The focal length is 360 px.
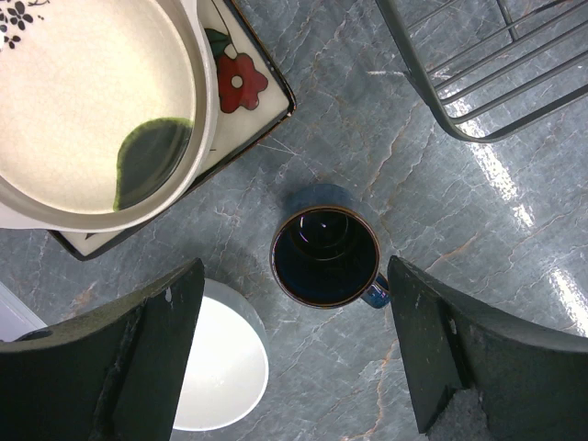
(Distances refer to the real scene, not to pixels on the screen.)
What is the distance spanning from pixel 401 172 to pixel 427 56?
0.08 metres

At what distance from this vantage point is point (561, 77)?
244mm

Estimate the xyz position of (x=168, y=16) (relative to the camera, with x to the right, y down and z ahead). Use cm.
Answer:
(-7.6, -11.9, 20.8)

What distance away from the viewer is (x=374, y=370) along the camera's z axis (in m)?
0.32

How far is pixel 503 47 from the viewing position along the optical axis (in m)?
0.24

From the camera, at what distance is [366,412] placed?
33.8cm

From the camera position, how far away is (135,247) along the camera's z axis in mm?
297

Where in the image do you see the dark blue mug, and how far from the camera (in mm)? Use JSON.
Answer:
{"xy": [324, 255], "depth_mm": 272}

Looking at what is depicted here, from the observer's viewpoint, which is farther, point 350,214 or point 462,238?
point 462,238

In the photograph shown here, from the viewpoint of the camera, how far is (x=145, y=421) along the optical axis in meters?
0.09

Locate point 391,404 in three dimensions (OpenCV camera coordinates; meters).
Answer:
(0.087, 0.171, 0.334)

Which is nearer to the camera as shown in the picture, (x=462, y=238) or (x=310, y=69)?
(x=310, y=69)

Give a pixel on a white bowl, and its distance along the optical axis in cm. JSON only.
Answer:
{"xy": [218, 373], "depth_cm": 28.1}

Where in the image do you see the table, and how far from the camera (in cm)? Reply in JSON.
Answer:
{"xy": [349, 119], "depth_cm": 25.9}

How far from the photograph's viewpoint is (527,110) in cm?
25.2

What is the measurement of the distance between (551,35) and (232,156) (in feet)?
0.75

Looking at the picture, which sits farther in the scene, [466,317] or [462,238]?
[462,238]

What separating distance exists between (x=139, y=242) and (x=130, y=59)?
14.0 centimetres

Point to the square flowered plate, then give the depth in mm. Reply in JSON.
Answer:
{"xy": [246, 84], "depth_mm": 240}

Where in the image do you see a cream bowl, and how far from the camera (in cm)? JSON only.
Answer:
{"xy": [92, 110], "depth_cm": 23.5}

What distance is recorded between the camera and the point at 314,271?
24.3cm

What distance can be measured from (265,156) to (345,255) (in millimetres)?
94
